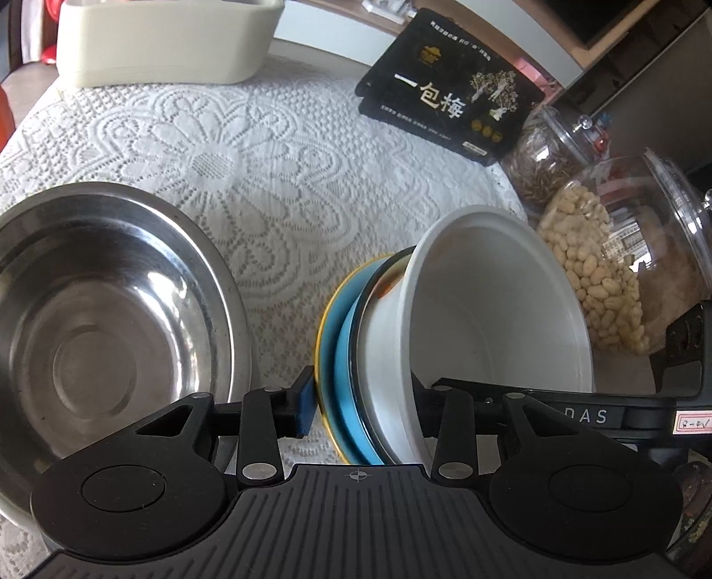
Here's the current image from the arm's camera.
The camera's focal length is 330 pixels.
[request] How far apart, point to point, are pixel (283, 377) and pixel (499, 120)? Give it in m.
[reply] 0.446 m
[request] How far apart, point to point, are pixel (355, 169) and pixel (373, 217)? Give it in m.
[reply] 0.059 m
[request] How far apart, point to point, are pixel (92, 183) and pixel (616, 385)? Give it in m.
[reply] 0.704 m
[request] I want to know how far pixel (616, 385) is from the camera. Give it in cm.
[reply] 43.4 cm
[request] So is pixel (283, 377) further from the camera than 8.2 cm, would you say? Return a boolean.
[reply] True
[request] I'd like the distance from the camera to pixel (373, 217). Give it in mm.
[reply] 303 mm
